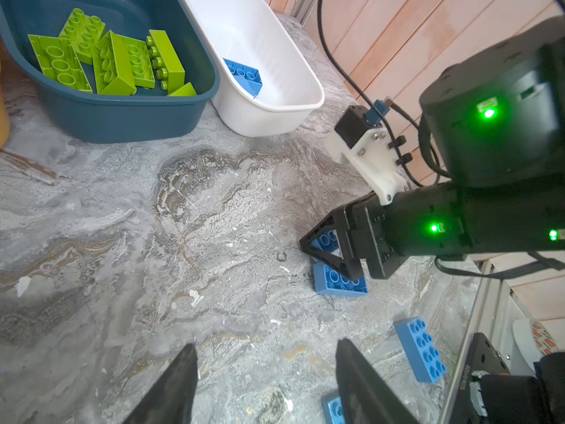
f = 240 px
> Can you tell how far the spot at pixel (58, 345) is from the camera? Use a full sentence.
Measured from the camera, the spot at pixel (58, 345) is 5.9 inches away.
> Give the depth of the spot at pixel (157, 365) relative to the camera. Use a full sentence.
As far as I can tell, the spot at pixel (157, 365) is 6.8 inches from the camera.
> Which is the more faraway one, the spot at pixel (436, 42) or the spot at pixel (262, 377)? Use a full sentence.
Of the spot at pixel (436, 42) and the spot at pixel (262, 377), the one sitting further away is the spot at pixel (436, 42).
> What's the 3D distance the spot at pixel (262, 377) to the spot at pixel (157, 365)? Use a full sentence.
A string stretched from the spot at pixel (262, 377) to the spot at pixel (157, 365) would measure 3.5 inches.
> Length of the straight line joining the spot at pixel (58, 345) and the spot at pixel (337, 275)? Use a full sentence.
The 3D distance between the spot at pixel (58, 345) and the spot at pixel (337, 275) comes to 9.8 inches.
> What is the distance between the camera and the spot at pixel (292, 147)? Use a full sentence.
Measured from the camera, the spot at pixel (292, 147) is 14.6 inches away.
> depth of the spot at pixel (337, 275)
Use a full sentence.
The scene depth at the spot at pixel (337, 275) is 10.8 inches.
